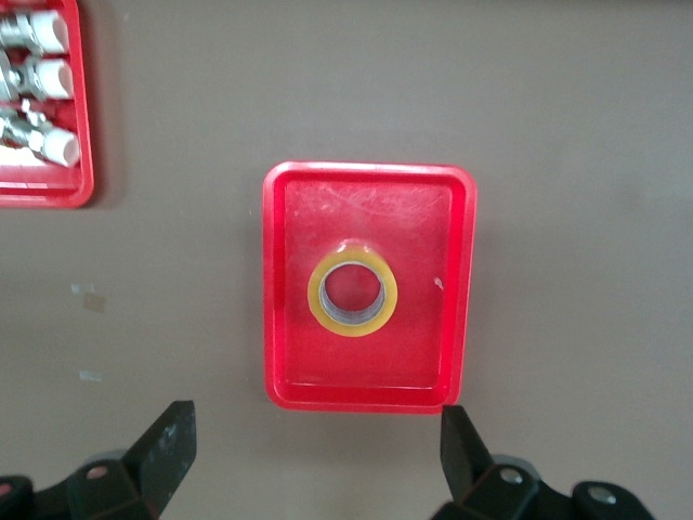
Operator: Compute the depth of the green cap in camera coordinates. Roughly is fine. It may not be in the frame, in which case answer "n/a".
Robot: n/a
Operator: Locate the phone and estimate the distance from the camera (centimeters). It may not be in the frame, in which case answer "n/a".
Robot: n/a
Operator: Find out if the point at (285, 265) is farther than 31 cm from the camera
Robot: yes
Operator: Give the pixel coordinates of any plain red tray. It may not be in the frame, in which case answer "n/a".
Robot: (367, 400)
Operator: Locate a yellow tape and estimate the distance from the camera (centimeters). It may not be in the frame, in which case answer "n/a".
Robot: (352, 290), 57 cm
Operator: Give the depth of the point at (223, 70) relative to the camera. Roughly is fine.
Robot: 52 cm
